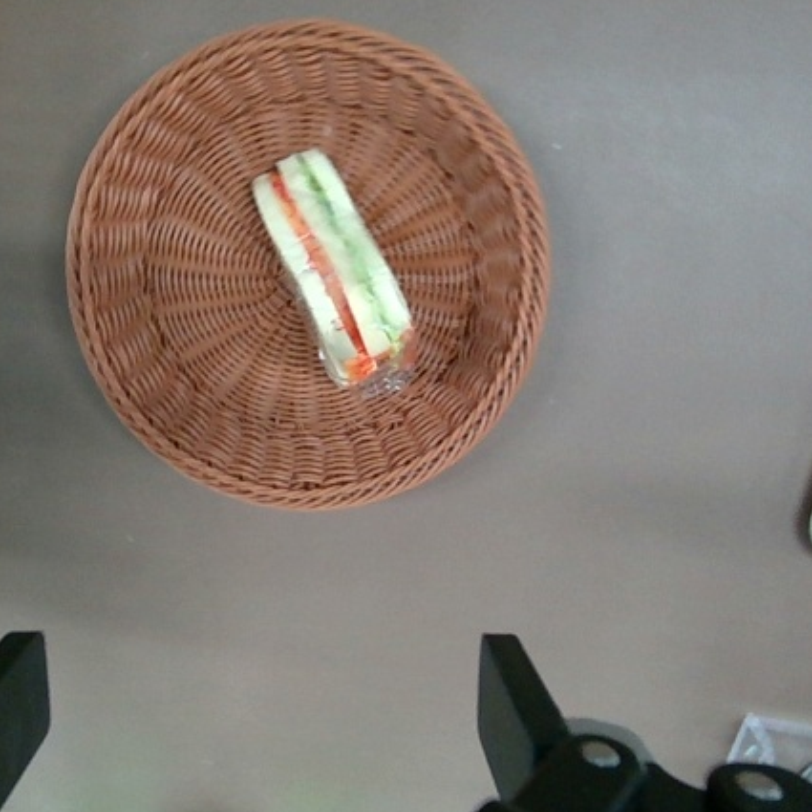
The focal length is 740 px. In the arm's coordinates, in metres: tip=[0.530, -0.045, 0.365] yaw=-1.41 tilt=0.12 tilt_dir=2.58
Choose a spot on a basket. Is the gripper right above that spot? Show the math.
Basket: at (474, 148)
Going straight down, the gripper lands at: (336, 383)
Gap right in the picture ≈ 0.078 m
Gap up in the picture ≈ 0.126 m
Picture right, in the arm's axes = (cos(yaw), sin(yaw)) = (cos(-1.41), sin(-1.41)) = (0.160, -0.987)
Picture up, in the arm's axes = (-sin(yaw), cos(yaw)) = (0.987, 0.160)
Move = gap right * picture right + gap up * picture up = 0.078 * (0.160, -0.987) + 0.126 * (0.987, 0.160) = (0.137, -0.057) m
Target = tip + move = (0.530, -0.045) + (0.137, -0.057) = (0.667, -0.102) m
Length of the move = sqrt(0.137^2 + (-0.057)^2) = 0.148 m
Lined up (within 0.02 m)? 0.148 >= 0.02, so no
